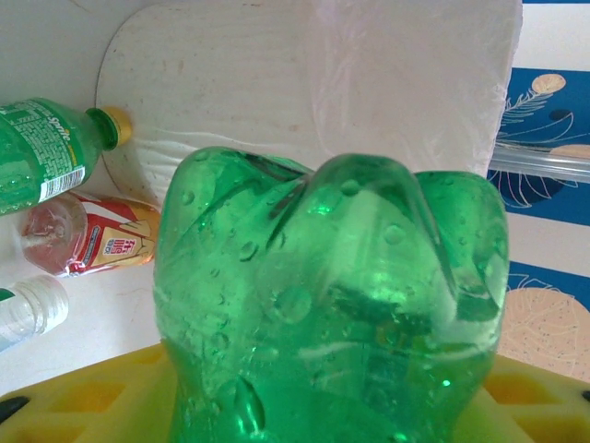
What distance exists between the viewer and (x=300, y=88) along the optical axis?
0.736 ft

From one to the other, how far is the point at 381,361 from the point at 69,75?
0.313 meters

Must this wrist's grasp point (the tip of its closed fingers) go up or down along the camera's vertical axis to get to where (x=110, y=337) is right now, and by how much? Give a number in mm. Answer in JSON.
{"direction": "down", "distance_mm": 83}

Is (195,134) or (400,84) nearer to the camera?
(400,84)

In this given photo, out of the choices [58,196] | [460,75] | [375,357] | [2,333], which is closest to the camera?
[375,357]

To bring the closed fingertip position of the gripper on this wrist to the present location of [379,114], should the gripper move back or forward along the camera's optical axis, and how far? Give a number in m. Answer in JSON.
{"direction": "forward", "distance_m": 0.111}

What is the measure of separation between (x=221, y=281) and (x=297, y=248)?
0.63 inches

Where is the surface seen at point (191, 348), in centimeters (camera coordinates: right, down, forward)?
(-2.0, 2.4, 6.8)

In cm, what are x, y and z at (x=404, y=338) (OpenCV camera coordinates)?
(1.9, 2.0, 6.3)

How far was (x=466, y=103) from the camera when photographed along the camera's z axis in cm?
18.8

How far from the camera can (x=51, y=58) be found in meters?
0.258

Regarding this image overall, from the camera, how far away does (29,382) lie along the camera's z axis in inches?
11.53

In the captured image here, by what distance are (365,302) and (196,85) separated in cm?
23.9

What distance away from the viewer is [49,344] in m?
0.302

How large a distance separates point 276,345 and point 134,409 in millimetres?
26

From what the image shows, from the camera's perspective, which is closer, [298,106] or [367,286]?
[367,286]

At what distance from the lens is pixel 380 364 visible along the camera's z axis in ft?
0.204

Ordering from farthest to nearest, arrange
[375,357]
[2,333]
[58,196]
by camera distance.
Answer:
[58,196] > [2,333] > [375,357]

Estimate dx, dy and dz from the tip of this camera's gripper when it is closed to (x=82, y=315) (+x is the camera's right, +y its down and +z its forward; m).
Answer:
(-0.197, 0.051, 0.235)

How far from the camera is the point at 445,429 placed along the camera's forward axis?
6.2 cm

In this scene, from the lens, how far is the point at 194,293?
2.82 inches

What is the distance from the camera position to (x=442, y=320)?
0.064m

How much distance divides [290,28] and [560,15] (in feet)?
1.628

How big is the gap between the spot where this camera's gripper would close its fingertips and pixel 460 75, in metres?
0.171

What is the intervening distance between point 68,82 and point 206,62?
0.111 meters

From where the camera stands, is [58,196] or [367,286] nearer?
[367,286]

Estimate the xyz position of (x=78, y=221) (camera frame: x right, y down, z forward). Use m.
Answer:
(-0.149, 0.000, 0.247)
